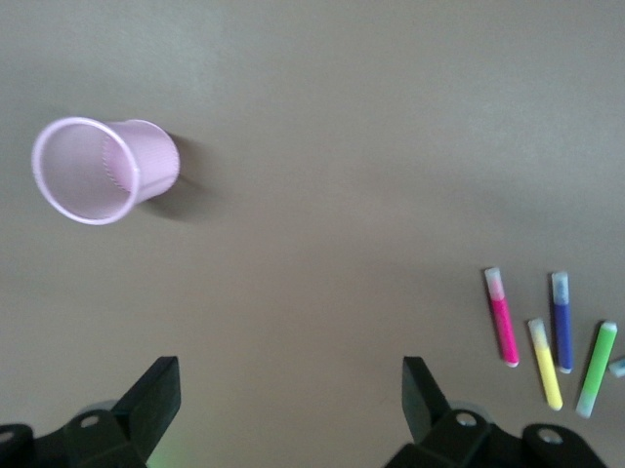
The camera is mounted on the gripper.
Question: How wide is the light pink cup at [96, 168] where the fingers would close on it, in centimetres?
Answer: About 8.6 cm

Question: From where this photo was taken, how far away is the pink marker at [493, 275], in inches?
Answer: About 16.6 in

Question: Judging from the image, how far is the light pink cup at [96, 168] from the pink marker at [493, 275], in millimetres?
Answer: About 443 mm

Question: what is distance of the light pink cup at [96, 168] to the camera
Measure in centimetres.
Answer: About 38.8 cm

